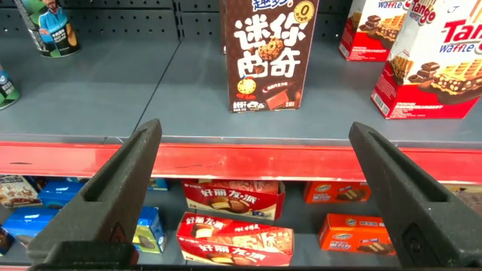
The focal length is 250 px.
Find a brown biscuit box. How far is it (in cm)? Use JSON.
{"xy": [269, 25], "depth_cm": 24.4}
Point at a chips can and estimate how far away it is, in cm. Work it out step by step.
Pixel: (42, 13)
Endpoints: (30, 33), (66, 16)
Size in the image = √((66 − 30)² + (33 − 16)²) = 40 px
Actual size ≈ 6.2 cm
Distance = focal length × actual size / size in the image = 250 × 6.2 / 40 = 38.8 cm
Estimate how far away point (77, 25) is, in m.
0.458
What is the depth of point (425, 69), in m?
0.252
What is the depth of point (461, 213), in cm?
7.2
